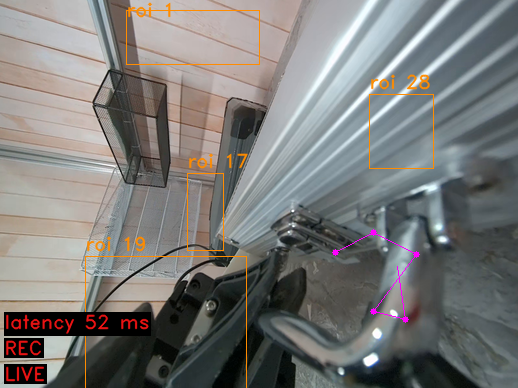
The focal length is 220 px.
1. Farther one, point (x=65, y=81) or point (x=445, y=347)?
point (x=65, y=81)
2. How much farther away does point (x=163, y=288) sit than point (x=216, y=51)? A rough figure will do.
26 cm
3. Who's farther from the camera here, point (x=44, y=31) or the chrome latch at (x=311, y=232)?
point (x=44, y=31)
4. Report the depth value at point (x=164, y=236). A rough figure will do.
76 cm
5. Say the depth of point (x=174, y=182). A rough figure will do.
84 cm
